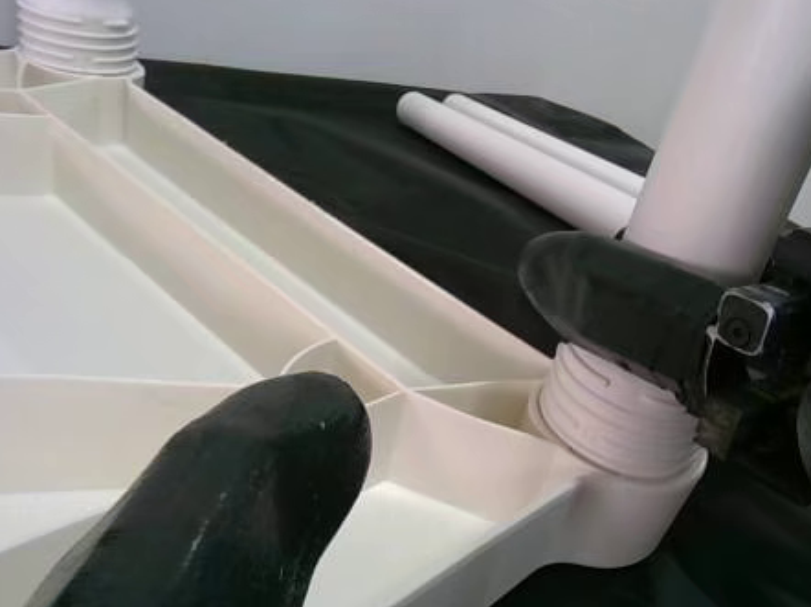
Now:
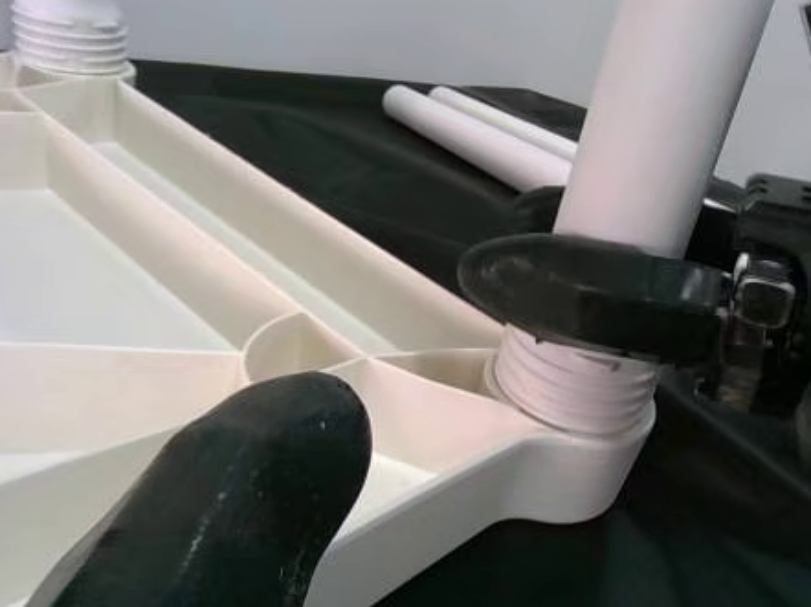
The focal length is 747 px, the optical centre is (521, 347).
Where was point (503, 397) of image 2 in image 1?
[551, 435]
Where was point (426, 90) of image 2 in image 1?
[441, 97]
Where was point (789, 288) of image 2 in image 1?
moved
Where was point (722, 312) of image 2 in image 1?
moved
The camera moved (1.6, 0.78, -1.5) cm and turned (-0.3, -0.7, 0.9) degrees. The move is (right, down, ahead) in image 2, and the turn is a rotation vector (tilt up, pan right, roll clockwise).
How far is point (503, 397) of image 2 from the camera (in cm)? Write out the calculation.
Same point in image 1: (551, 435)
Lens distortion: small
With the camera's turn undone = (551, 435) rotated by (0.3, 0.7, -0.9) degrees = (561, 431)
Shift in x = 561 - 503 = 58 px
Pixels from centre = 561 - 521 = 40 px
Depth = (focal length * move right - pixels from centre * move ahead) / shift = (747 * 1.6 - 40 * (-1.5)) / 58 = (1195.2 - (-60)) / 58 = 1255.2 / 58 = 21.6 cm
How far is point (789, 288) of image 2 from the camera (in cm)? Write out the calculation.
Same point in image 1: it moved, so can't triangulate
Depth ~ 17.7 cm
